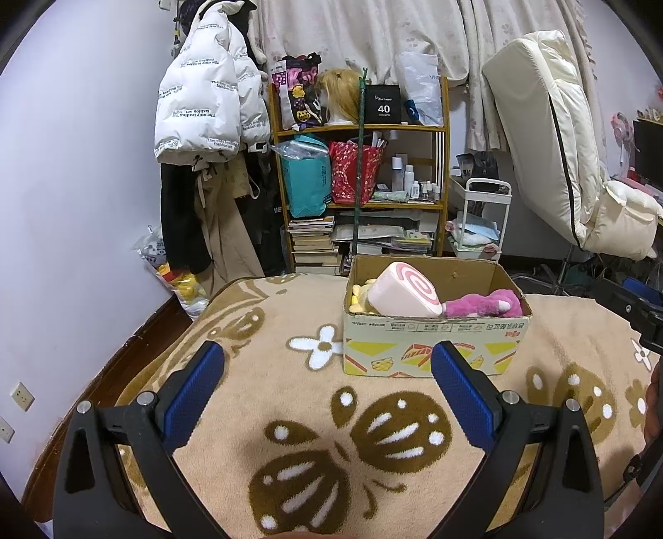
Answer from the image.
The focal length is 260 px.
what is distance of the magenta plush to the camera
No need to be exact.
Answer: 28 cm
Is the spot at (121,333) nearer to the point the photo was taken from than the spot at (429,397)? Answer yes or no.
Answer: No
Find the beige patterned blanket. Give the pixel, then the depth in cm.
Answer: (290,415), 27 cm
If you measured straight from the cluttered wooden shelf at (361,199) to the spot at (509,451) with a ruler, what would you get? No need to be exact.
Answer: 101 cm
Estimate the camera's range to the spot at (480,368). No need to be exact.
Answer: 28 cm
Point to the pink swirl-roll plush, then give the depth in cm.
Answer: (404,297), 26 cm
